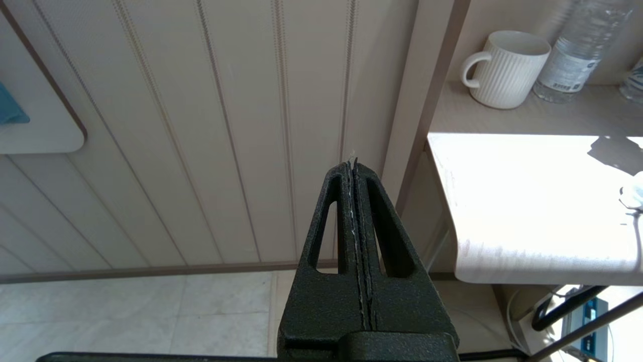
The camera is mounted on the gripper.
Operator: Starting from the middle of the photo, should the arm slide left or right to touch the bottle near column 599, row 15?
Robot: Right
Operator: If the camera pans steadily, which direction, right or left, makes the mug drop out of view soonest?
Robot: Left
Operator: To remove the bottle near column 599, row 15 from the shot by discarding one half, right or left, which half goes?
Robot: Right
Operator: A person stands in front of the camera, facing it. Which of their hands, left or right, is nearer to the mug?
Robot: Left
